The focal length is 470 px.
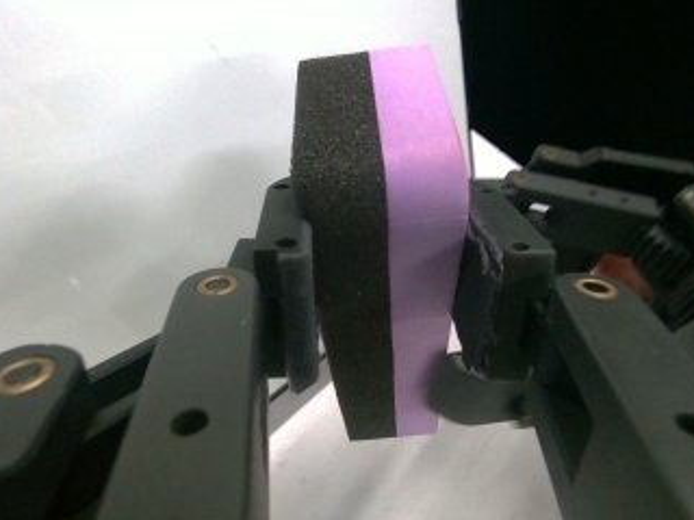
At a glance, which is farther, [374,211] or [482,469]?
[482,469]

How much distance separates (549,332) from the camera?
0.08 metres

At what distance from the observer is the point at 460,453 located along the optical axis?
24.1 cm

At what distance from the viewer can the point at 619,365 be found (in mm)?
63

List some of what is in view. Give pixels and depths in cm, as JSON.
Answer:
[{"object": "purple-and-black foam eraser", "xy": [382, 239], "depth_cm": 9.6}]

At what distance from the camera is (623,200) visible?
14.9 cm

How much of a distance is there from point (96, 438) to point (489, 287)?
0.07 m

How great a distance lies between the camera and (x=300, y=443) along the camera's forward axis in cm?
21.3

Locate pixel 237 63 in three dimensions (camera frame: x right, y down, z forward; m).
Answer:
(-0.039, -0.070, 0.167)

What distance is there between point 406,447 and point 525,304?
0.17m

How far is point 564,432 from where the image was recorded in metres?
0.08

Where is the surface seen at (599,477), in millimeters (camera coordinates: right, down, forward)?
(34, 29, 62)

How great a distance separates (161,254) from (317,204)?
80mm

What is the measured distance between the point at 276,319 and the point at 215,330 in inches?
0.76

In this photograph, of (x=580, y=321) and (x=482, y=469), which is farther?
(x=482, y=469)

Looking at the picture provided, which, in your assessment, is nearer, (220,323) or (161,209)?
(220,323)

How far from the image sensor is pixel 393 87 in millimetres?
103

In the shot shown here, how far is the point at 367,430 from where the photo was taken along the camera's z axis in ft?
0.47
